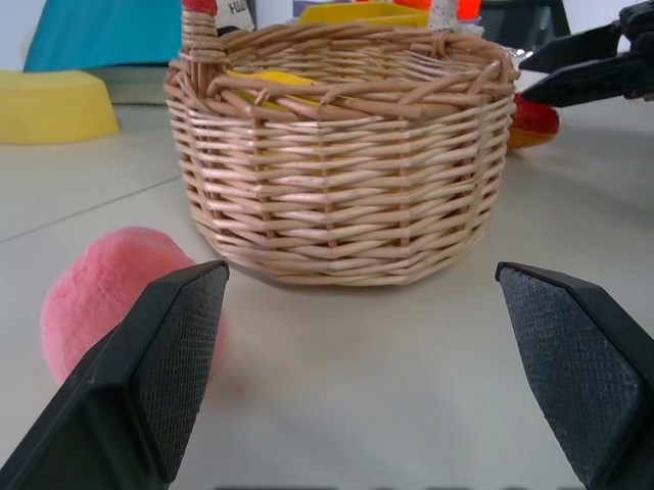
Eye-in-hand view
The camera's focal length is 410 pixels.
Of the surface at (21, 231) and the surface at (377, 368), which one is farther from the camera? The more distant is the surface at (21, 231).
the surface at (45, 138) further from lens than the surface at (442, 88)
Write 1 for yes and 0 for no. 1
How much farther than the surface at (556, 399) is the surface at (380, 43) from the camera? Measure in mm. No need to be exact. 229 mm farther.
